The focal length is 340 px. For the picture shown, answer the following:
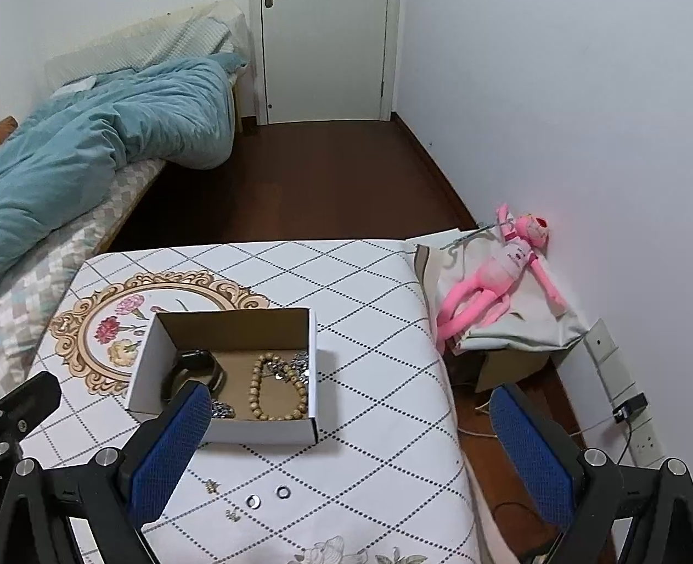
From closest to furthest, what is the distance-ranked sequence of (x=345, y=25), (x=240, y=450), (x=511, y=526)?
(x=240, y=450) < (x=511, y=526) < (x=345, y=25)

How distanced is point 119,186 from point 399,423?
2.614 ft

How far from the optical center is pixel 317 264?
478 mm

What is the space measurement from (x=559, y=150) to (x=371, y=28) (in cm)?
166.6

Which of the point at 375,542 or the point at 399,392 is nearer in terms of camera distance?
the point at 375,542

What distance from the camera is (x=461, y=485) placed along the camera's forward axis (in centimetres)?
27.2

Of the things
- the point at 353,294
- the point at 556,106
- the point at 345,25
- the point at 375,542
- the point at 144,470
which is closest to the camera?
the point at 144,470

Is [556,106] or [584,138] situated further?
[556,106]

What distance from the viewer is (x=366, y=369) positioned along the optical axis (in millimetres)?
363

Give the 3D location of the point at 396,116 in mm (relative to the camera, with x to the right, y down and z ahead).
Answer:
(333, -1114, 2071)

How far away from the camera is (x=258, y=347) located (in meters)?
0.370

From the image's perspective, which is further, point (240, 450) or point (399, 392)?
point (399, 392)

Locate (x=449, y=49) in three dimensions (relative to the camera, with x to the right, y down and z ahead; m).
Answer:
(0.424, -0.967, 1.118)

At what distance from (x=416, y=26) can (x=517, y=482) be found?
2004mm

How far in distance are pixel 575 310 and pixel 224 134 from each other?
1392 millimetres

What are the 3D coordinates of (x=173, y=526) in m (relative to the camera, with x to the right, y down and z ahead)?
(-0.164, 0.228, 0.225)

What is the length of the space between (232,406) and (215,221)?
1.124 m

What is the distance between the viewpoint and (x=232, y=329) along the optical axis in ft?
1.130

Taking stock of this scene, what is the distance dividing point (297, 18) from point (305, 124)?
74.9 centimetres

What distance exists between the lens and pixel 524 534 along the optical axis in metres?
0.523

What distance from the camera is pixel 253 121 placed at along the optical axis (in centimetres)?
206.5

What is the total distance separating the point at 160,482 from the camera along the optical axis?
6.7 centimetres

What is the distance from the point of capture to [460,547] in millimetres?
222
